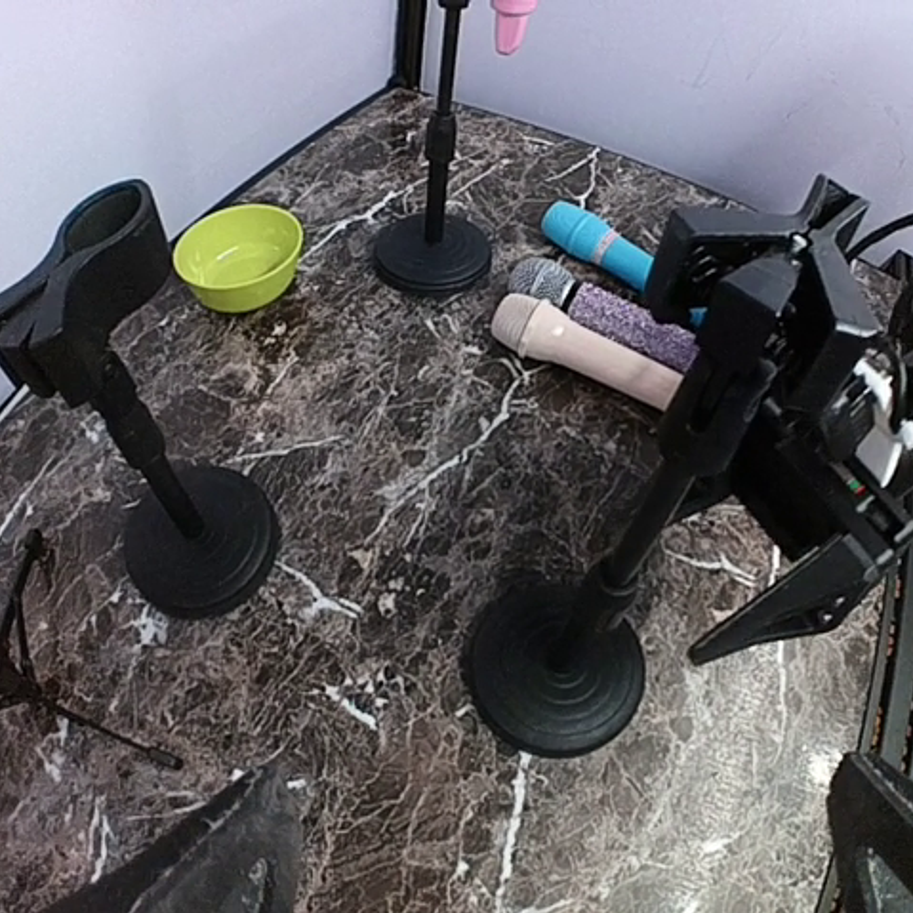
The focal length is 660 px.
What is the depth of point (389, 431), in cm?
46.7
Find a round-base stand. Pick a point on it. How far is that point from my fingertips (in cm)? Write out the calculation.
Where the fingertips would meet: pixel (567, 807), depth ≈ 9.2 cm
Round-base stand: pixel (418, 267), depth ≈ 54.6 cm
Forward = object depth − fingertip depth = 54.6 − 9.2 = 45.4 cm
Right of the fingertips ≈ -11.9 cm
Down from the fingertips ≈ -22.2 cm
Total distance = √(forward² + right² + down²) = √(45.4² + (-11.9)² + (-22.2)²) = 51.9 cm
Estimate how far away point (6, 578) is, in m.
0.34
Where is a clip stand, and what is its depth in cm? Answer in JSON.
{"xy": [201, 538], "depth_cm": 37.4}
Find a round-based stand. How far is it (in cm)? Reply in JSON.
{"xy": [206, 576], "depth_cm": 36.4}
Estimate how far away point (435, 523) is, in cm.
43.3
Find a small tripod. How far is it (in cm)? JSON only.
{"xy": [10, 677], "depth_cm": 26.3}
